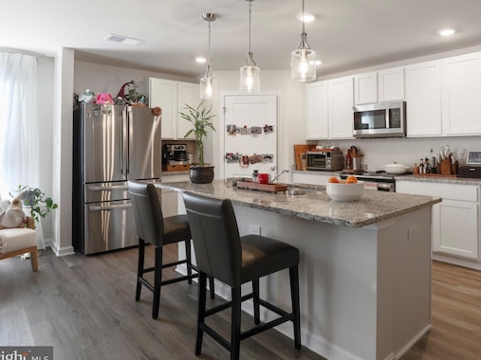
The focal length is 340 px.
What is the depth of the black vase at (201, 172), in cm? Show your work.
Edges: (189, 174), (214, 174)
Physical size: about 23.5 cm
Size in pixels = 214 - 189 = 25 px
Distance from the camera = focal length * physical size / size in pixels = 340 * 23.5 / 25 = 319.6 cm
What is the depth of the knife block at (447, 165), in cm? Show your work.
Edges: (437, 165), (457, 165)
Physical size: about 23.6 cm
Size in pixels = 457 - 437 = 20 px
Distance from the camera = focal length * physical size / size in pixels = 340 * 23.6 / 20 = 401.2 cm
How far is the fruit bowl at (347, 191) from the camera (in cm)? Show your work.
Edges: (326, 192), (364, 191)
Physical size: about 23.5 cm
Size in pixels = sqrt((364 - 326)^2 + (192 - 191)^2) = 38 px
Distance from the camera = focal length * physical size / size in pixels = 340 * 23.5 / 38 = 210.3 cm
